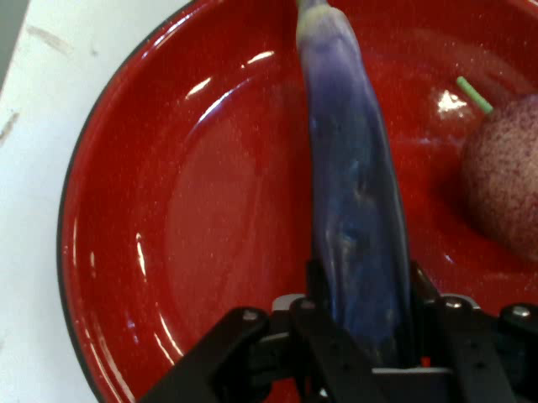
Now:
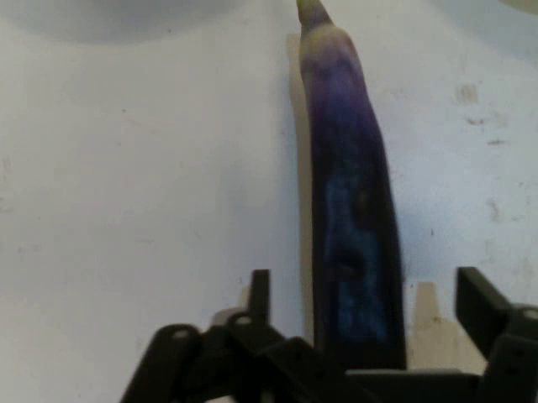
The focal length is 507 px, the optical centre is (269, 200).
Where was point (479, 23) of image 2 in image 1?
out of view
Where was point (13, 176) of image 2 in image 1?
out of view
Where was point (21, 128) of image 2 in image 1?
out of view
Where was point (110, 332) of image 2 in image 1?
out of view
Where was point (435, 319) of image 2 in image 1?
out of view
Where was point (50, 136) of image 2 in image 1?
out of view
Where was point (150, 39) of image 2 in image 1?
out of view
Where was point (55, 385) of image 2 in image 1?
out of view
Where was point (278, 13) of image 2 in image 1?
out of view
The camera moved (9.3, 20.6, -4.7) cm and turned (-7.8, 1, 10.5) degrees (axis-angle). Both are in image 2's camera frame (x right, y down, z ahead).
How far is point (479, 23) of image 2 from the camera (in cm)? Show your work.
In image 1: out of view, so can't triangulate
Depth: about 24.4 cm
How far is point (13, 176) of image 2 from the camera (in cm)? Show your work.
In image 1: out of view, so can't triangulate
Depth: about 26.2 cm
